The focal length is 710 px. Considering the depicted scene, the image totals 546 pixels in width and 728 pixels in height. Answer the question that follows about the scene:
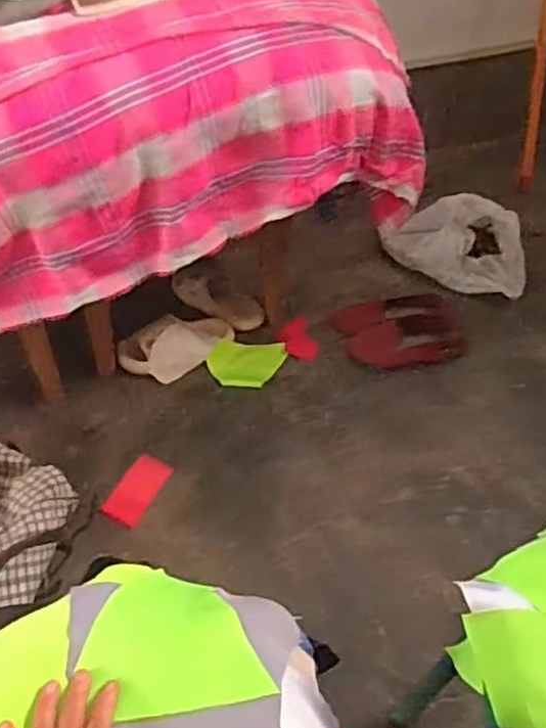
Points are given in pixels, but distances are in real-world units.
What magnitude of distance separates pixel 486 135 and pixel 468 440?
3.489 ft

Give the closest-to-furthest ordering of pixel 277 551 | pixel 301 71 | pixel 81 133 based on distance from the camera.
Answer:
pixel 81 133, pixel 301 71, pixel 277 551

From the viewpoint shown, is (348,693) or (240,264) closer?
(348,693)

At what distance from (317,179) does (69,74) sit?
1.236ft

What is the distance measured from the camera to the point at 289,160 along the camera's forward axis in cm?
101.3

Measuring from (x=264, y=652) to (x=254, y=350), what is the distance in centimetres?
81.4

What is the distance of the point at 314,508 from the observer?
3.780ft

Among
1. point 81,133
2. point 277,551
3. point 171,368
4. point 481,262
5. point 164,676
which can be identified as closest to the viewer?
point 164,676

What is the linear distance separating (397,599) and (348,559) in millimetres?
93

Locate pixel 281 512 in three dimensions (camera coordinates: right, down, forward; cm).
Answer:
(1.3, 24.0, 114.1)

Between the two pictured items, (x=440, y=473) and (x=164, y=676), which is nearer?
(x=164, y=676)

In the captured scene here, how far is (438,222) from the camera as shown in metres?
1.618

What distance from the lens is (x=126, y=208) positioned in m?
0.969

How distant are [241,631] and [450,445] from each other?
67.6 centimetres

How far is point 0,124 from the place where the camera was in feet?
2.826

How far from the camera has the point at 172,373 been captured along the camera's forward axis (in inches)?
53.66

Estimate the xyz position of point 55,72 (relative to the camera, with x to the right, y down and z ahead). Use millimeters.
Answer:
(-269, -362, 862)

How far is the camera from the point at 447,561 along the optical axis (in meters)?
1.097

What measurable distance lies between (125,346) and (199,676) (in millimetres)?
842

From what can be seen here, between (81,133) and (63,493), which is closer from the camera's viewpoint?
(81,133)

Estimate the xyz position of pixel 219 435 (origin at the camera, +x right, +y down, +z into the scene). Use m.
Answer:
(-0.096, 0.126, 1.253)

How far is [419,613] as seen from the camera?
3.429ft

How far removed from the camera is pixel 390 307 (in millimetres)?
1441
